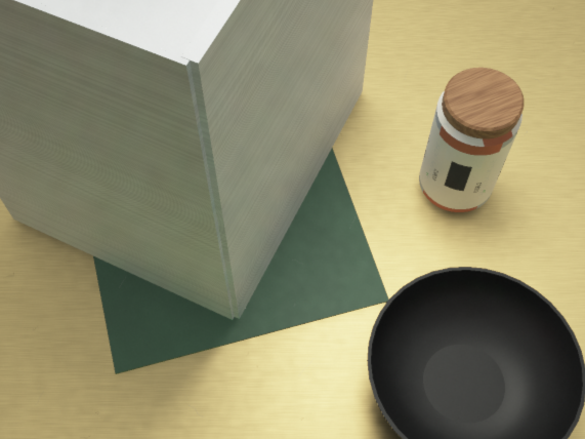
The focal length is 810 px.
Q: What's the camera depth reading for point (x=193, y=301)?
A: I'd say 73.1 cm.
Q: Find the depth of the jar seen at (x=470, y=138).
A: About 67.4 cm.
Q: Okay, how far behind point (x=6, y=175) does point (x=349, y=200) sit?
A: Estimated 10.5 cm.
